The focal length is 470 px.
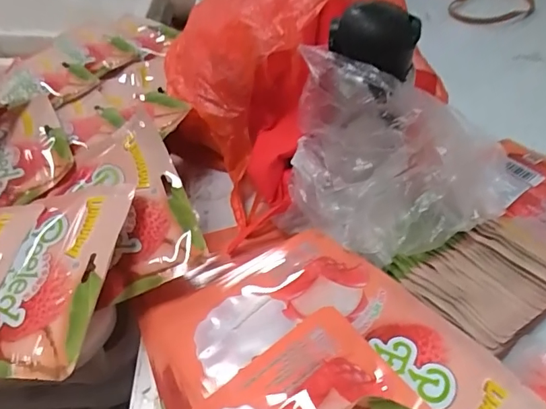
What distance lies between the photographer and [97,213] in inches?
14.47

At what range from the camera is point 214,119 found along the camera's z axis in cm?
46.4

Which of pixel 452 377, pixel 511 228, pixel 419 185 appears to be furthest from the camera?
pixel 511 228

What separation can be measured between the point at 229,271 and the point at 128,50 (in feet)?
1.180

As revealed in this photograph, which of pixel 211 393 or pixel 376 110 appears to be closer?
pixel 211 393

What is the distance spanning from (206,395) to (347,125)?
0.771 ft

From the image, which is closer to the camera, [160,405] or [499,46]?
[160,405]

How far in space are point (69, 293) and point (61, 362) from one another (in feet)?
0.154

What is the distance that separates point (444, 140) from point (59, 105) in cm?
40.2

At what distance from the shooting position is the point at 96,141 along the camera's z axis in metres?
0.451

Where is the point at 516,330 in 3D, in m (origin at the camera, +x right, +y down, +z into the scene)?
(0.182, 0.094, 0.350)

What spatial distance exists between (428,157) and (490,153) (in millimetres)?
175

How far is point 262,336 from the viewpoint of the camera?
1.116ft

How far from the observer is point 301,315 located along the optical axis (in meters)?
0.345

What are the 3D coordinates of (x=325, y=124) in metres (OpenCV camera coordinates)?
(0.044, -0.068, 0.397)

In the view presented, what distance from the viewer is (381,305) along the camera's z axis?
350 millimetres

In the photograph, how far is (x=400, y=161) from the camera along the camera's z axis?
38.9 cm

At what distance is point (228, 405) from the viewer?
311 mm

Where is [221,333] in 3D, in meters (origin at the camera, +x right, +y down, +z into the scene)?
(-0.038, 0.096, 0.347)

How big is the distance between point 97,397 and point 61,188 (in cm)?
20.5

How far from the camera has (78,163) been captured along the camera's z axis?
1.413 feet

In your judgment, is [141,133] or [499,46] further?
[499,46]

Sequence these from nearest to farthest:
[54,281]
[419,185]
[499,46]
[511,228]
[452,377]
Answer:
[452,377] < [54,281] < [419,185] < [511,228] < [499,46]
